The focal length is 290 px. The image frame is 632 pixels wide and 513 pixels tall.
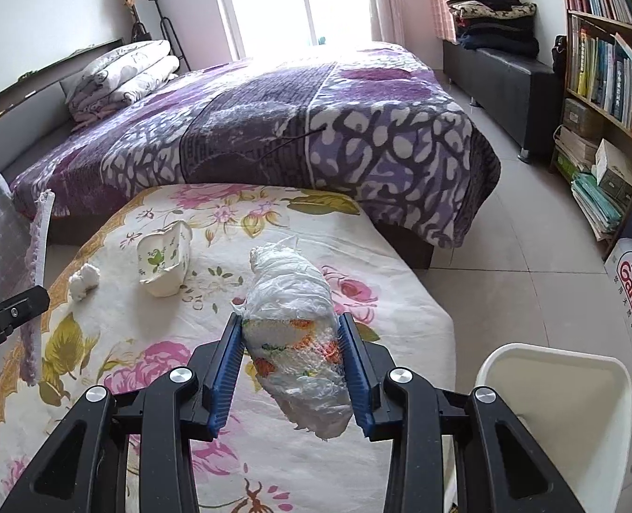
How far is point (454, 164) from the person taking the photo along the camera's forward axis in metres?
0.40

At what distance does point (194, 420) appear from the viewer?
6.1cm

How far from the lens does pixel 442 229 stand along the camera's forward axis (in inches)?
16.58

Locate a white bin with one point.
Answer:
(560,418)

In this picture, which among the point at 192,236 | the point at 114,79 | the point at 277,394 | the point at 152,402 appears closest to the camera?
the point at 152,402

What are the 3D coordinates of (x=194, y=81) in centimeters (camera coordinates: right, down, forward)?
(-59.0, -87.7, 116.4)

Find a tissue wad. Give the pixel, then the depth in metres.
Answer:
(84, 280), 0.326 metres

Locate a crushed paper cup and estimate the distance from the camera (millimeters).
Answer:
(164, 266), 319 millimeters

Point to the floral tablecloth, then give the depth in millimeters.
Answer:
(307,474), 176 millimeters

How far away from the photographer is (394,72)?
0.60 metres

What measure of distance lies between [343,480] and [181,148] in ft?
1.91

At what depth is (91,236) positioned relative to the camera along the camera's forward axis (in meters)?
0.80

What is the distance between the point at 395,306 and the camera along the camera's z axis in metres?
0.28

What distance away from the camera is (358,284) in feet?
1.02

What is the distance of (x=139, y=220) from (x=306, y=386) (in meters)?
0.48

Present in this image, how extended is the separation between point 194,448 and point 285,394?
17.9cm

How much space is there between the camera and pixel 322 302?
115 mm

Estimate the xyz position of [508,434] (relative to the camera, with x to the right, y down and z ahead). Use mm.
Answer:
(51, 46, 51)

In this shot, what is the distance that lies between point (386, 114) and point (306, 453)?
1.504 ft

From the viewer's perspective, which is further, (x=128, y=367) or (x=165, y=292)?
(x=165, y=292)

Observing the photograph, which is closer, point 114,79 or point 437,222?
point 437,222
